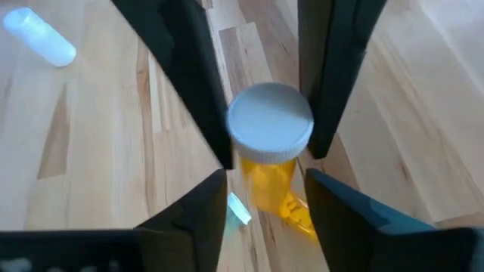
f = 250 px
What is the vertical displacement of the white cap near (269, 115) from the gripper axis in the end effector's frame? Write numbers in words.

thirty-five millimetres up

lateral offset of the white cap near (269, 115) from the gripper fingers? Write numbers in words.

three millimetres left

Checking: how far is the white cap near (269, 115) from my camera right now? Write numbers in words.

seventy-seven millimetres

